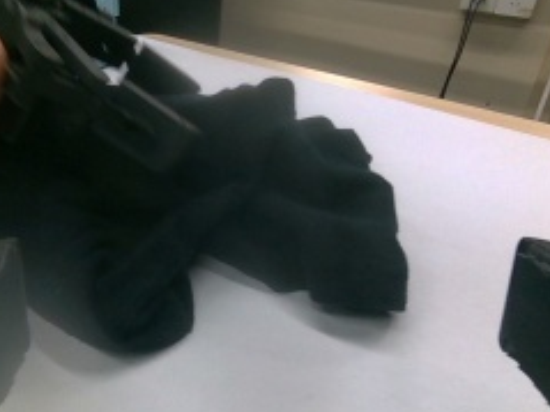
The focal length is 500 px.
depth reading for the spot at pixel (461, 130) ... 41 centimetres
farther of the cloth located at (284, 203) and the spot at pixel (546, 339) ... the cloth located at (284, 203)
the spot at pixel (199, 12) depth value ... 142 centimetres
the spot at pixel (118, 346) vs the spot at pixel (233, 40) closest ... the spot at pixel (118, 346)
